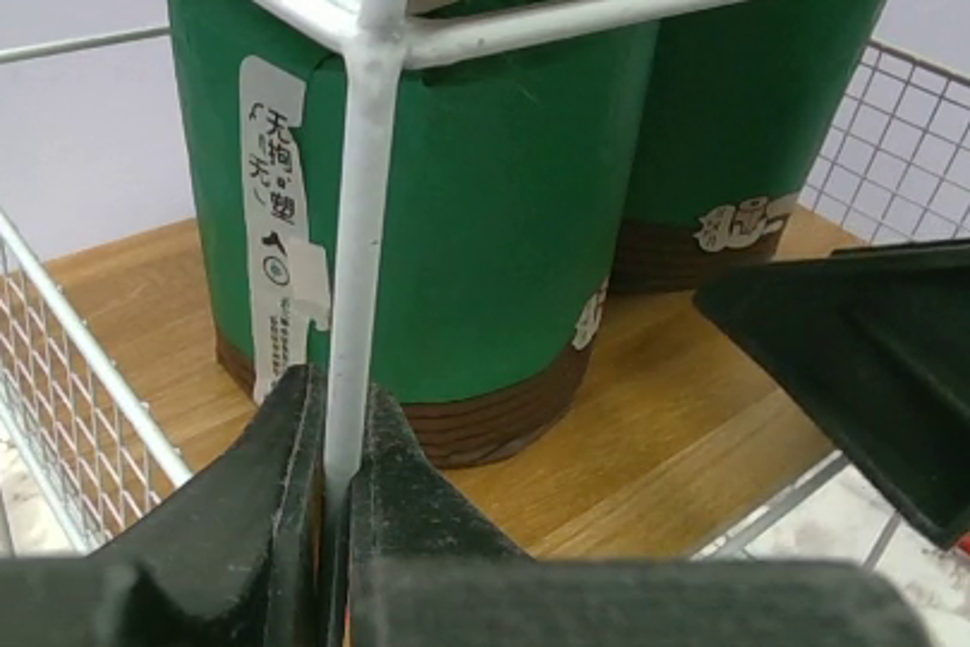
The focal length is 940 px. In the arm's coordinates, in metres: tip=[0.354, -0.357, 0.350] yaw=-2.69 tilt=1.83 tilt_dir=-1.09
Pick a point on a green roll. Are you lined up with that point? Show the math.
Green roll: pixel (748, 80)
Spot straight below the gripper: (349, 407)
Error right in the picture ≈ 0.114 m
Error up in the picture ≈ 0.152 m
Picture right, in the arm's axes = (cos(yaw), sin(yaw)) = (cos(-2.69), sin(-2.69)) = (-0.900, -0.436)
Picture up, in the arm's axes = (-sin(yaw), cos(yaw)) = (0.436, -0.900)
Move = error right * picture right + error up * picture up = 0.114 * (-0.900, -0.436) + 0.152 * (0.436, -0.900) = (-0.036, -0.187) m
New position = tip + move = (0.354, -0.357) + (-0.036, -0.187) = (0.318, -0.544) m
Length of the move = sqrt((-0.036)^2 + (-0.187)^2) = 0.190 m
Lined up (within 0.02 m)? 0.190 >= 0.02, so no
